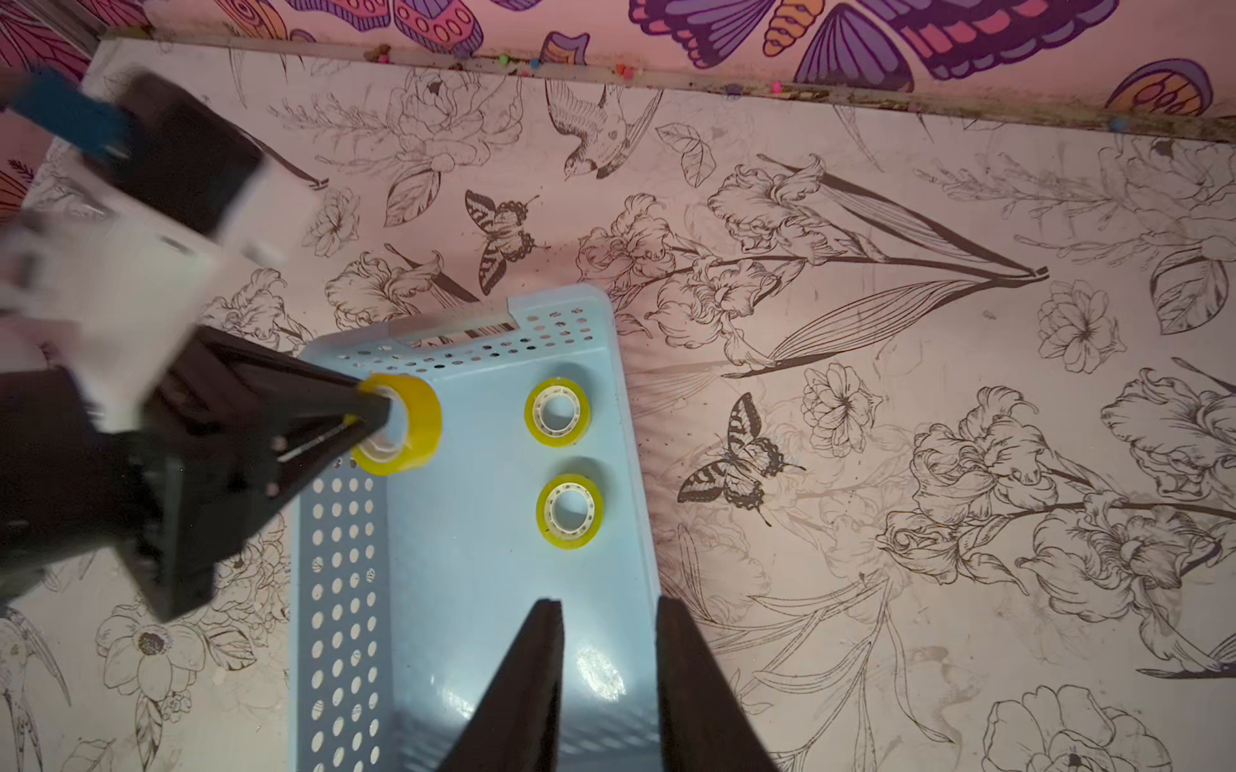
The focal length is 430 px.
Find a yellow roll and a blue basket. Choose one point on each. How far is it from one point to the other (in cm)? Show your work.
Yellow roll: at (564, 537), depth ≈ 30.6 cm
Blue basket: at (427, 564), depth ≈ 33.0 cm
Gap in the image plane ≈ 11.0 cm
Depth gap = 33.0 - 30.6 = 2.4 cm
Straight-line distance = √(gap in the image plane² + depth gap²) = √(11.0² + 2.4²) = 11.3 cm
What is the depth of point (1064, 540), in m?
0.286
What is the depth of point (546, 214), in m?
0.381
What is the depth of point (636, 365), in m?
0.344
